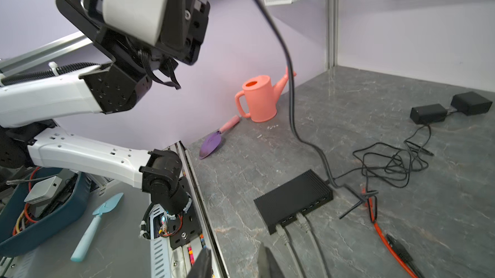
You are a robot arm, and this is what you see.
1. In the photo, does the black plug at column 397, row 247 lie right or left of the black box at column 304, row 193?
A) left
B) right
B
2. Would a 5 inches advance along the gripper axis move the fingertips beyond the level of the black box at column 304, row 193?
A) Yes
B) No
B
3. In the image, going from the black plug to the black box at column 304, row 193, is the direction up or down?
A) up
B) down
A
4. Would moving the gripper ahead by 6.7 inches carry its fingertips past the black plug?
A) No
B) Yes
B
